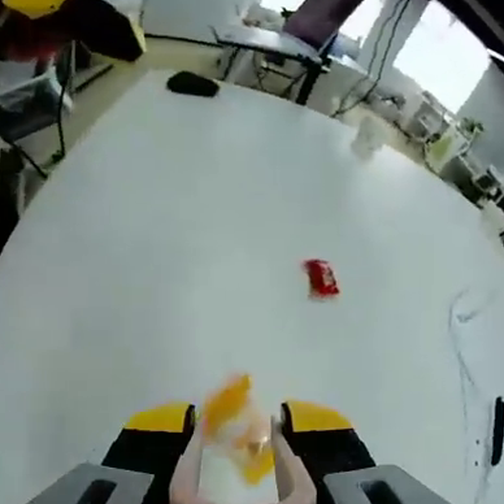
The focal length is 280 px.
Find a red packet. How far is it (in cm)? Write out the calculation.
Pixel: (321, 278)
Edge pixels: (317, 258), (326, 298)
Span in the image = sqrt((326 - 317)**2 + (298 - 258)**2) = 41 px
Real span ~ 4.2 cm
Distance = focal length * real span / span in the image = 280 * 4.2 / 41 = 28.7 cm
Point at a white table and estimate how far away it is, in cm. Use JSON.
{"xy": [208, 213], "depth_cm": 28.3}
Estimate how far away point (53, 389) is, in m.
0.16
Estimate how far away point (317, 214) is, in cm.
33.3
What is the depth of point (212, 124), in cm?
38.5
